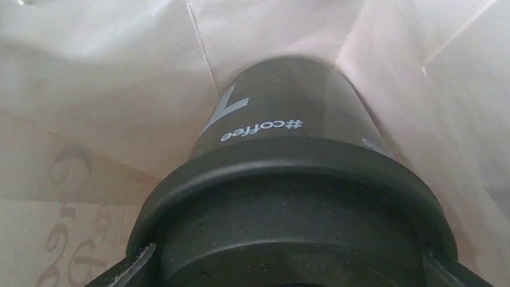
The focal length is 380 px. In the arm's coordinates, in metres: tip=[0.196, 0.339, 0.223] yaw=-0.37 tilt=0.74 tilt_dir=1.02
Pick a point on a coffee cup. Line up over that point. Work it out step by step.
Coffee cup: at (279, 121)
Going straight down, the gripper lands at: (286, 267)
Error right in the image: about -0.002 m
Error up in the image: about 0.037 m
Image right, in the arm's axes = (cos(yaw), sin(yaw)) = (cos(-0.37), sin(-0.37)) = (0.932, -0.362)
Image up, in the arm's axes = (-sin(yaw), cos(yaw)) = (0.362, 0.932)
Move = error right * image right + error up * image up = -0.002 * (0.932, -0.362) + 0.037 * (0.362, 0.932) = (0.012, 0.035) m
Goal = tip + move = (0.196, 0.339) + (0.012, 0.035) = (0.208, 0.374) m
Distance to move = sqrt(0.012^2 + 0.035^2) = 0.037 m
Already lined up (within 0.02 m)? 0.037 >= 0.02, so no
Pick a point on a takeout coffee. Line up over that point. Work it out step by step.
Takeout coffee: at (279, 155)
Going straight down, the gripper lands at: (286, 267)
Error right in the image: about -0.005 m
Error up in the image: about 0.024 m
Image right, in the arm's axes = (cos(yaw), sin(yaw)) = (cos(-0.37), sin(-0.37)) = (0.932, -0.362)
Image up, in the arm's axes = (-sin(yaw), cos(yaw)) = (0.362, 0.932)
Move = error right * image right + error up * image up = -0.005 * (0.932, -0.362) + 0.024 * (0.362, 0.932) = (0.004, 0.024) m
Goal = tip + move = (0.196, 0.339) + (0.004, 0.024) = (0.200, 0.363) m
Distance to move = sqrt(0.004^2 + 0.024^2) = 0.024 m
Already lined up (within 0.02 m)? 0.024 >= 0.02, so no
